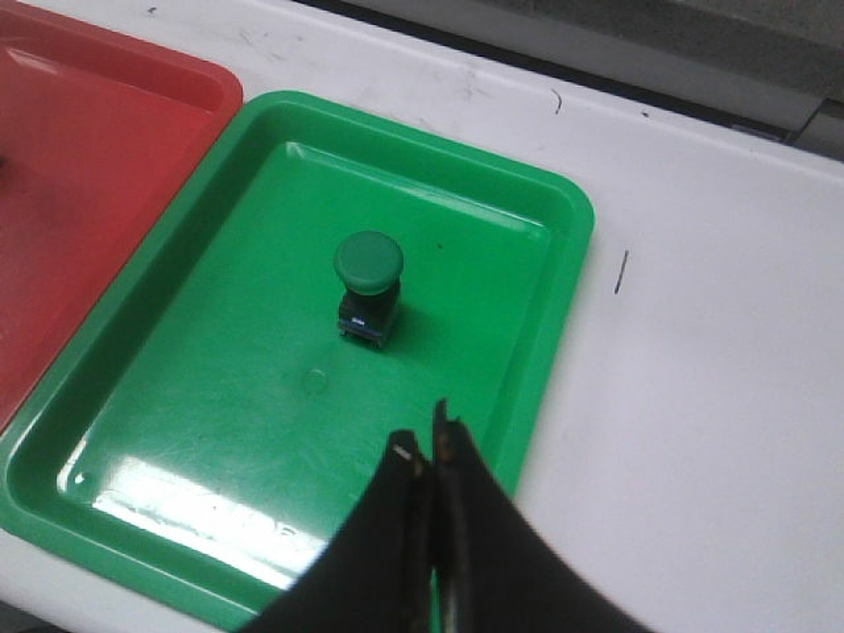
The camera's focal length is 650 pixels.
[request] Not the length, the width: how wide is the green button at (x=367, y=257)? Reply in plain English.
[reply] The real-world width of the green button at (x=367, y=257) is close to 3.7 cm.
